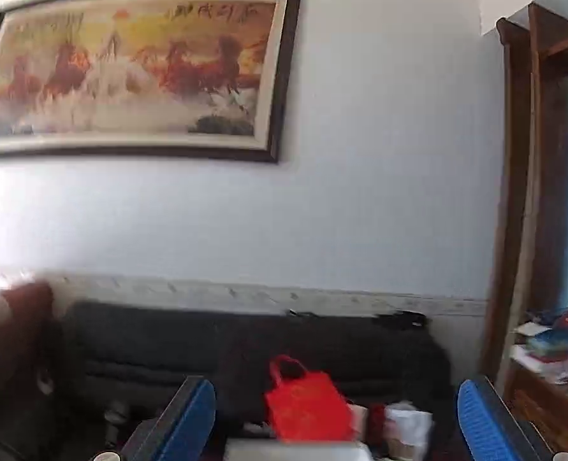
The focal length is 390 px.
Between the surface at (x=449, y=390) and the surface at (x=536, y=342), the one that lies farther from the camera is the surface at (x=449, y=390).
The distance from the surface at (x=53, y=95) to the surface at (x=71, y=259) is 0.86 meters.
Looking through the camera, the surface at (x=71, y=259) is about 1.74 meters away.
The surface at (x=213, y=232) sits 1.78 meters from the camera.
From the lens, the surface at (x=280, y=332) is about 1.65 meters away.
distance from the surface at (x=95, y=283) to the surface at (x=536, y=342) is roughly 1.96 meters
